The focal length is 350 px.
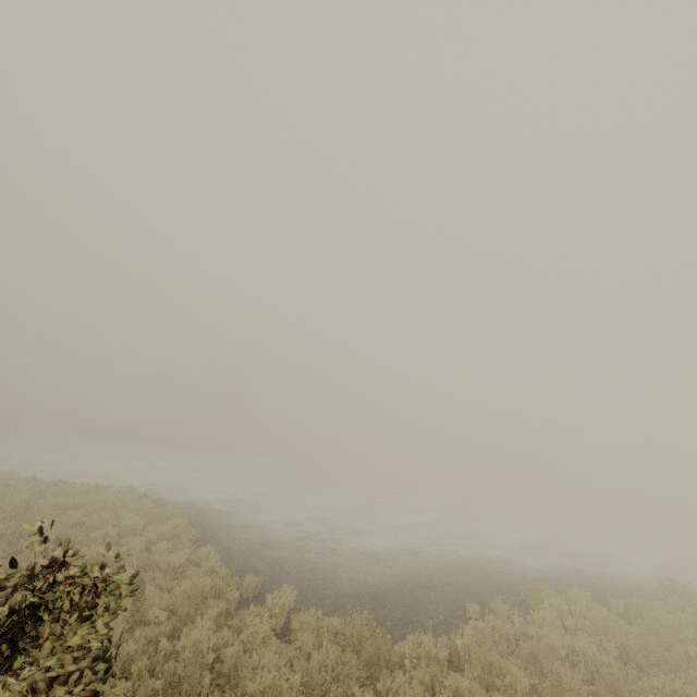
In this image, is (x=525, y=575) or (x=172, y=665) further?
(x=525, y=575)

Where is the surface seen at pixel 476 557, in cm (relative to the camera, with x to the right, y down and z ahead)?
(480, 782, 1306)

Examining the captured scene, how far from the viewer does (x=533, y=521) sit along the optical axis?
24.2 metres

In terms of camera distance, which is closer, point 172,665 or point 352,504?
point 172,665

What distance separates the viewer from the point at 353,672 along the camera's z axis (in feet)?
16.3

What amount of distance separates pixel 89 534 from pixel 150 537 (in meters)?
1.41

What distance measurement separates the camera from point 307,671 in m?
4.73

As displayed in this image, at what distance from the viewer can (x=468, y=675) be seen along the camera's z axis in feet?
17.8

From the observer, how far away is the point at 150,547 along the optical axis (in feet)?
30.4

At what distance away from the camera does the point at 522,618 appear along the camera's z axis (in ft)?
25.3

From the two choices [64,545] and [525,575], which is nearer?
[64,545]

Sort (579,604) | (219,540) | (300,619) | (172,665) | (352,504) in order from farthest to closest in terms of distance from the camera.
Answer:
1. (352,504)
2. (219,540)
3. (579,604)
4. (300,619)
5. (172,665)

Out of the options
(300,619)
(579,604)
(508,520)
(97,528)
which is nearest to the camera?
(300,619)

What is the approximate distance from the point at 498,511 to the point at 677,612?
1941 centimetres

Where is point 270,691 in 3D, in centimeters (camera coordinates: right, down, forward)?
(-96, 422, 430)

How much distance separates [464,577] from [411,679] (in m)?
6.19

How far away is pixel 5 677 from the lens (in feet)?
7.78

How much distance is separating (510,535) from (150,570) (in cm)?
1747

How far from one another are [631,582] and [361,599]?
10.6 metres
